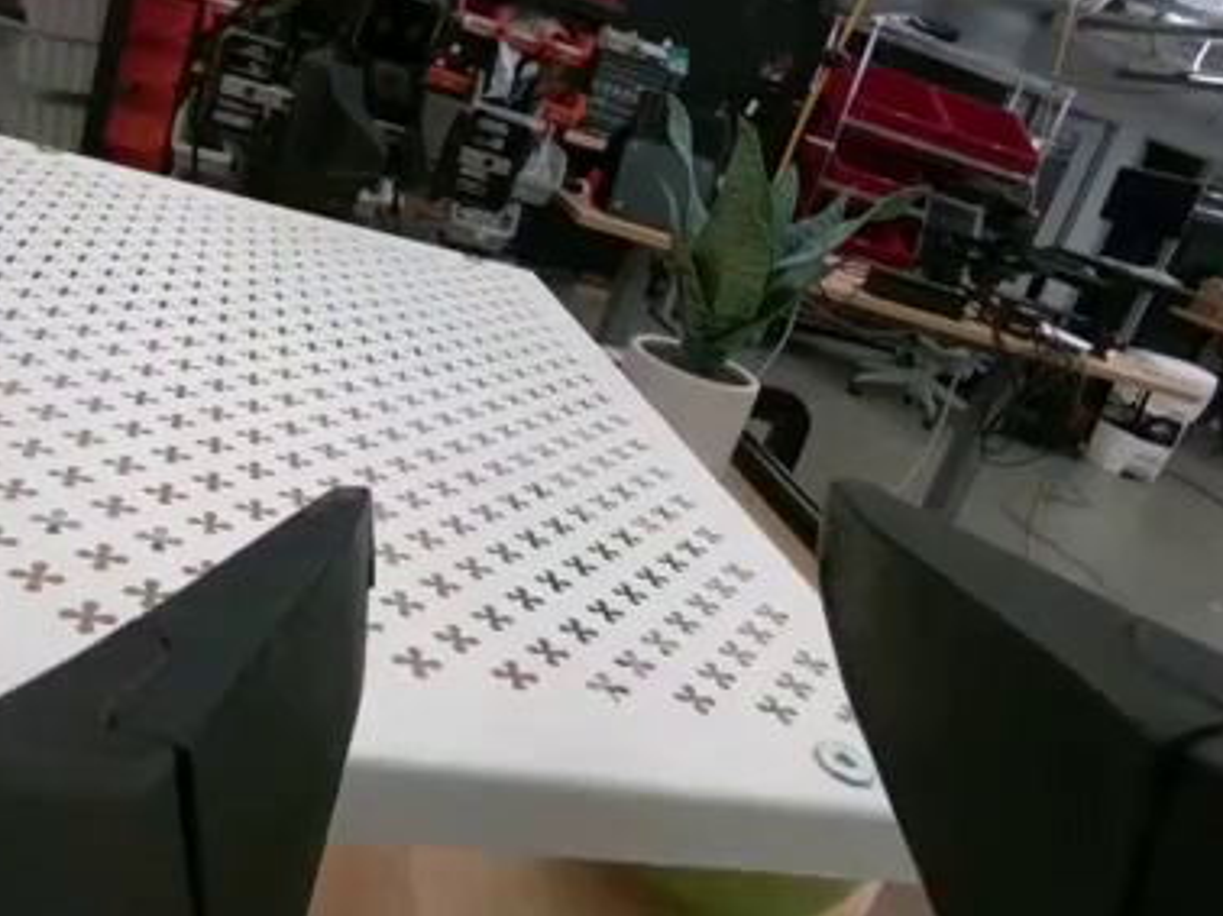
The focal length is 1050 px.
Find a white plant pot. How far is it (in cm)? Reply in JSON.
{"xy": [700, 406], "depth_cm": 69.4}
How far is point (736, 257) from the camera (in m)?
0.68
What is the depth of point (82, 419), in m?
0.20
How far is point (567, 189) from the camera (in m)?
2.60
